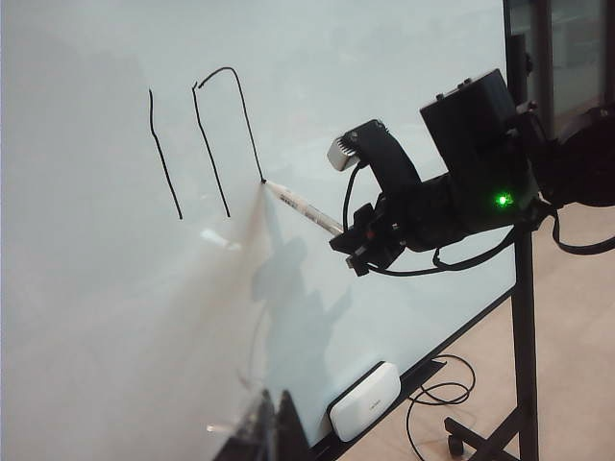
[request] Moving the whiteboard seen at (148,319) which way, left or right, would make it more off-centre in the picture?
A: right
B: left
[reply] B
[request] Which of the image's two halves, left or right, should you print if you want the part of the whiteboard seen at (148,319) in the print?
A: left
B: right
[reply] A
